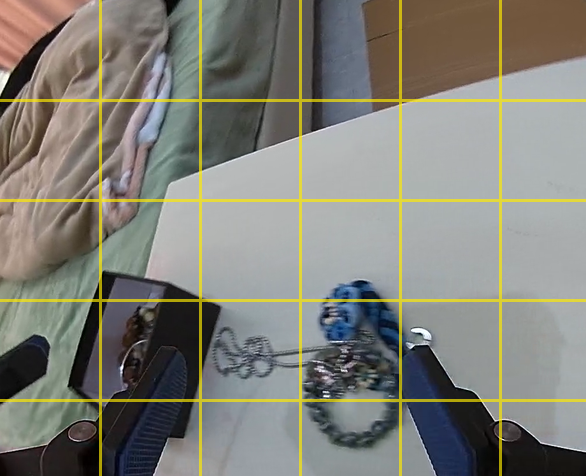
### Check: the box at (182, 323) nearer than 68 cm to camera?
yep

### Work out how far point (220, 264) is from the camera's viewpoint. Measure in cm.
33.1

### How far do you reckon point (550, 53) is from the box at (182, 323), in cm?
94.3

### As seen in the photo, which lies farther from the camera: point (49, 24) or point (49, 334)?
point (49, 24)

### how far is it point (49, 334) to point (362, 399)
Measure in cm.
46.6

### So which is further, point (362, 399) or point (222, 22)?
point (222, 22)

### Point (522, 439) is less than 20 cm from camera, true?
yep

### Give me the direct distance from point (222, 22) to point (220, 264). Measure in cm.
53.4

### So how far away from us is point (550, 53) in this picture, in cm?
69.6

